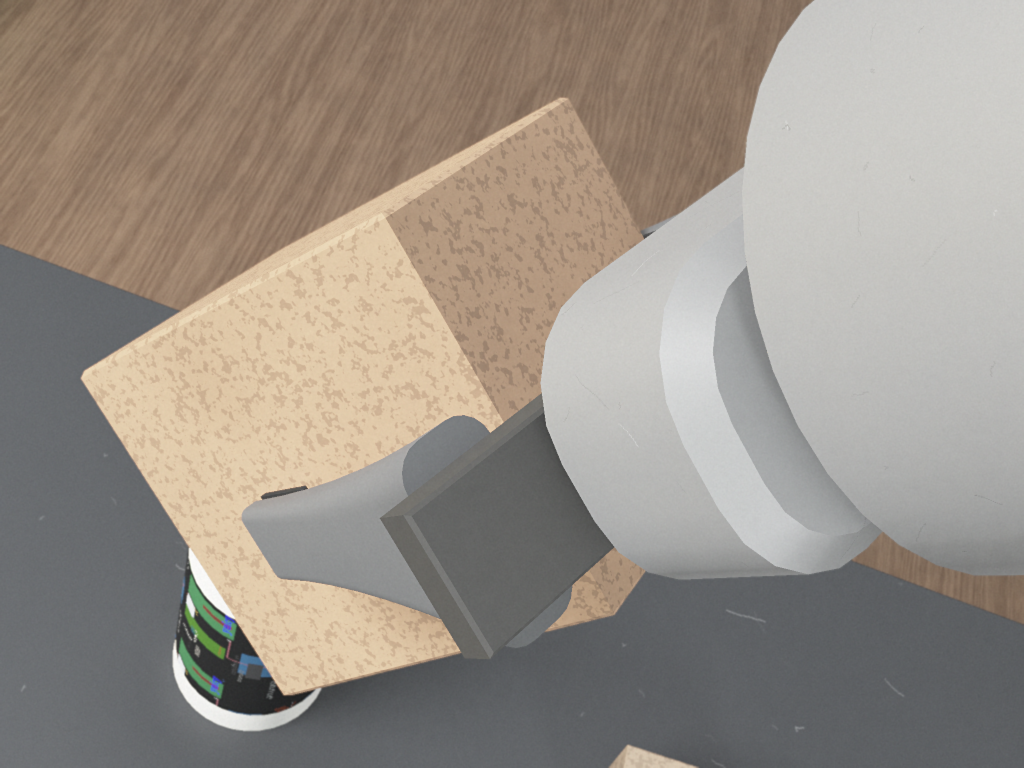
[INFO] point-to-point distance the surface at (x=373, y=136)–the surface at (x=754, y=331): 182 cm
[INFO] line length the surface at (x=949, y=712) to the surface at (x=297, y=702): 30 cm
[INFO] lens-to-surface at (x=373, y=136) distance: 191 cm
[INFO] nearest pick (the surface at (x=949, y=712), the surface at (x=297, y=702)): the surface at (x=297, y=702)
